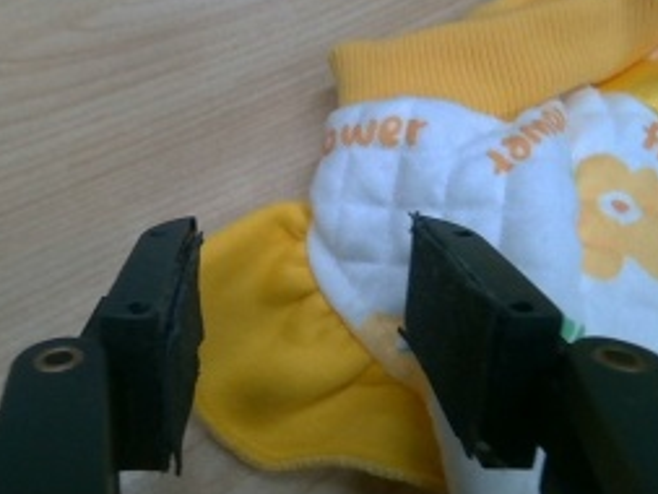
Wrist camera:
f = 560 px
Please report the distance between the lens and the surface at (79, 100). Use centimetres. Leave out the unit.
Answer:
13.6
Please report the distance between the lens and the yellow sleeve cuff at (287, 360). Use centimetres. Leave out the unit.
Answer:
11.0
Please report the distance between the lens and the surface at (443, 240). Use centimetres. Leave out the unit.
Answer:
8.9
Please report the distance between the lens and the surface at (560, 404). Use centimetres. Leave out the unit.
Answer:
7.0
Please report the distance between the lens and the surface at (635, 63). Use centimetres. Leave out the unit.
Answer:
14.3
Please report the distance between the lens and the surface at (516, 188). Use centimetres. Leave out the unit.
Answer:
10.0
